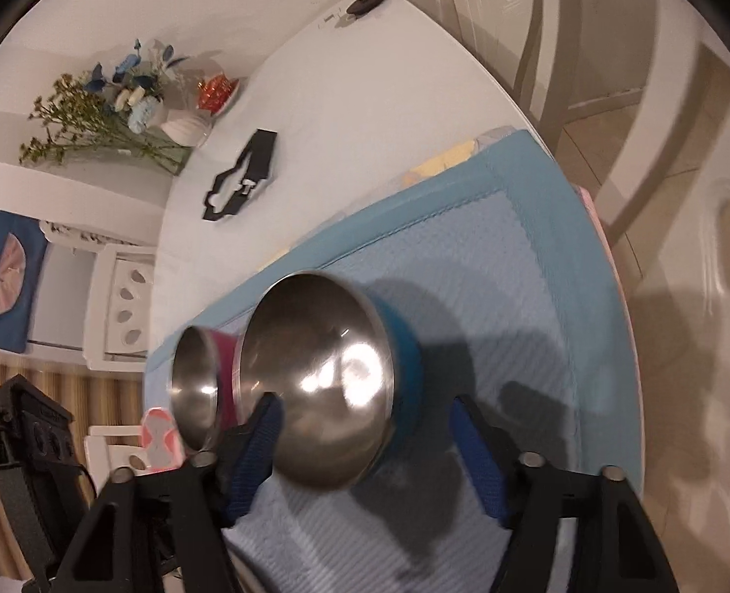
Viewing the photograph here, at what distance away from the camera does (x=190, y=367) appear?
25.6 cm

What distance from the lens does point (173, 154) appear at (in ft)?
2.019

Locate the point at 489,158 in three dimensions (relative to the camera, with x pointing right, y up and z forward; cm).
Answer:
(7.3, 8.2, 15.6)

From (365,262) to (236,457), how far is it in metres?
0.150

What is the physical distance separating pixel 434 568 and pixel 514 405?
0.117 m

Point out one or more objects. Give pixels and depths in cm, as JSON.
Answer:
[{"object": "white table", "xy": [334, 119], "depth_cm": 28.5}, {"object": "blue-walled bowl", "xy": [319, 380], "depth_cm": 17.7}]

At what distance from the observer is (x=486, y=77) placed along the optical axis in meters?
0.186

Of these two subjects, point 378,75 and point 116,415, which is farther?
point 116,415

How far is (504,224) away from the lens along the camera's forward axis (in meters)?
0.146

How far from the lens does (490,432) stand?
82mm

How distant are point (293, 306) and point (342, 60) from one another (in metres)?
0.357

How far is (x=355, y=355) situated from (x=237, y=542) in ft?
0.948

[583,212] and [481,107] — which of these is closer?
[583,212]

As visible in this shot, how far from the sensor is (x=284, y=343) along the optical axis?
0.590ft

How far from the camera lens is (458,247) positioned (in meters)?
0.162

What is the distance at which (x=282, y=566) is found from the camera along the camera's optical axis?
19.4 centimetres

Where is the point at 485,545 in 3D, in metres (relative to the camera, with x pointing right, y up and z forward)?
(0.069, -0.136, 0.116)
